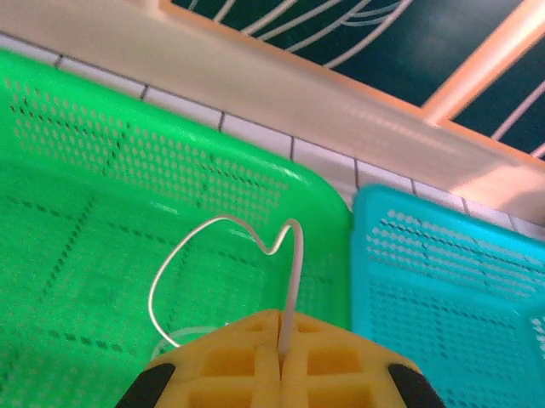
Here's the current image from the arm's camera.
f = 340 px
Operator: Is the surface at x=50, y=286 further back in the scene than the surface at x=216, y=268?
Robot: no
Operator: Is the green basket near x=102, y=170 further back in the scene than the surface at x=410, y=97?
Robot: no
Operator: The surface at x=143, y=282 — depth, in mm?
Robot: 293 millimeters
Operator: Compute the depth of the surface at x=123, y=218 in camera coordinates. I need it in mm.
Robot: 314 millimeters
